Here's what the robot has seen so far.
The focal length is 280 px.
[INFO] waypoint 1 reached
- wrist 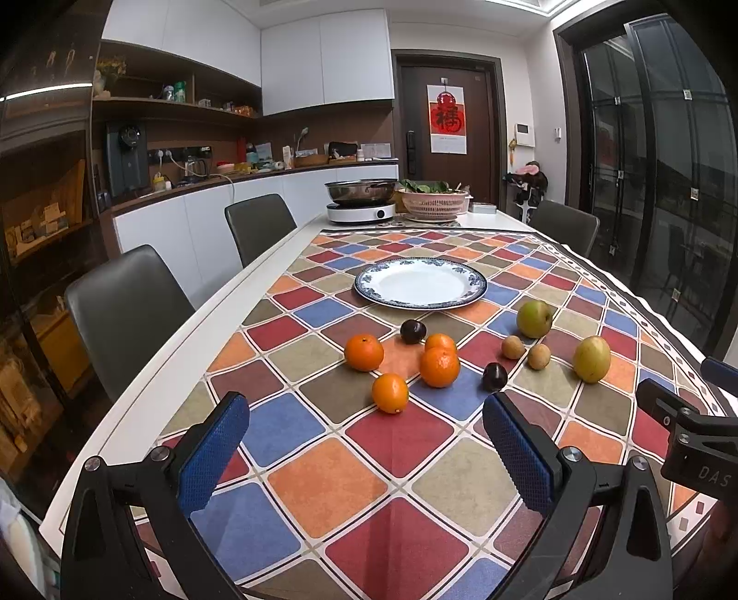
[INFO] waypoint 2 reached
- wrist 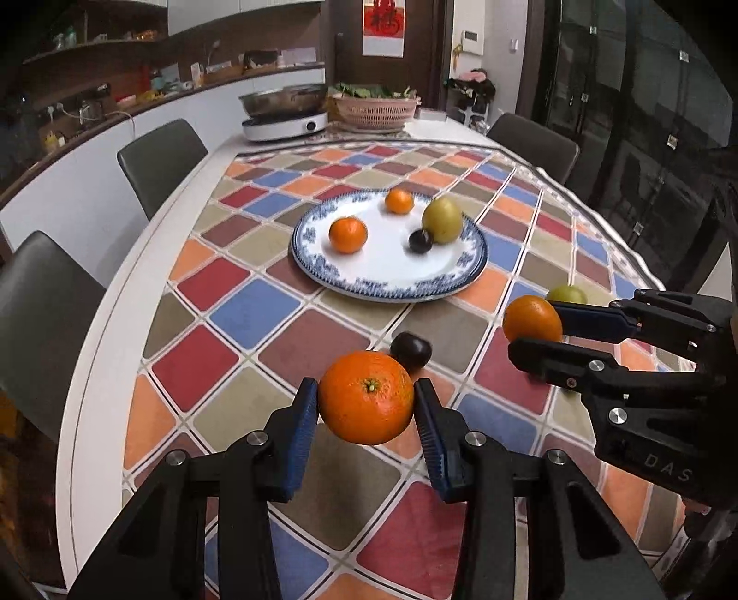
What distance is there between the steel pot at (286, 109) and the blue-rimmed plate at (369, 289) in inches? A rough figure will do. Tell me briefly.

Approximately 25 inches.

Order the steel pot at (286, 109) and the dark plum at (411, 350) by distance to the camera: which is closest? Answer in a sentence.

The dark plum is closer.

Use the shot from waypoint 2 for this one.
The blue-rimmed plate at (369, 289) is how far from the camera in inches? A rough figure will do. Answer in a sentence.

That's 10 inches.

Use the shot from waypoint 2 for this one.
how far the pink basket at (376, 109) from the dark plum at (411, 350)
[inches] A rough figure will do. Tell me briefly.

Best guess: 26 inches.

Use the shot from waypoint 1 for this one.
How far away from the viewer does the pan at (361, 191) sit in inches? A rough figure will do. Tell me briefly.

About 34 inches.

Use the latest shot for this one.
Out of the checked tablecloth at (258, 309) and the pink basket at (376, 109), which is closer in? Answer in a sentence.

The closer one is the checked tablecloth.

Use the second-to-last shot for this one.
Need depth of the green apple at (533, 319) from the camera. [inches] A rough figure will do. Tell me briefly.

12 inches.

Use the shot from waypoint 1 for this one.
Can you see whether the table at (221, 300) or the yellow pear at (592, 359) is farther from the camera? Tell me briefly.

Farther: the table

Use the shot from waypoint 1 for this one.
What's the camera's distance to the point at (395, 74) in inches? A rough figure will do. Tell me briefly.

Approximately 63 inches.

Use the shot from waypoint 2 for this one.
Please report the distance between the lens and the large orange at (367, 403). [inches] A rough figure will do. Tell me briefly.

Depth: 4 inches.

